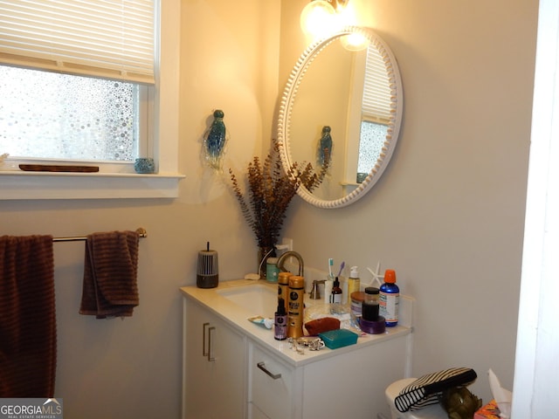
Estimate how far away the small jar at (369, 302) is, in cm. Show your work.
Opposite edges: (370, 286), (370, 321)
Actual span ≈ 11.6 cm
Span in the image = 321 − 286 = 35 px
Focal length ≈ 430 px
Depth = focal length × actual span / span in the image = 430 × 11.6 / 35 = 142.5 cm
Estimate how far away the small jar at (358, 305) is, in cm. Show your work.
Opposite edges: (358, 291), (354, 320)
Actual span ≈ 10.2 cm
Span in the image = √((358 − 354)² + (320 − 291)²) = 29 px
Depth = focal length × actual span / span in the image = 430 × 10.2 / 29 = 151.2 cm
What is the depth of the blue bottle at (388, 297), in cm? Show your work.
Opposite edges: (389, 269), (389, 326)
Actual span ≈ 20.0 cm
Span in the image = 326 − 269 = 57 px
Depth = focal length × actual span / span in the image = 430 × 20.0 / 57 = 150.9 cm
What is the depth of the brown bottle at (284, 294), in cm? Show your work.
Opposite edges: (290, 272), (285, 311)
Actual span ≈ 12.6 cm
Span in the image = √((290 − 285)² + (311 − 272)²) = 39 px
Depth = focal length × actual span / span in the image = 430 × 12.6 / 39 = 138.9 cm
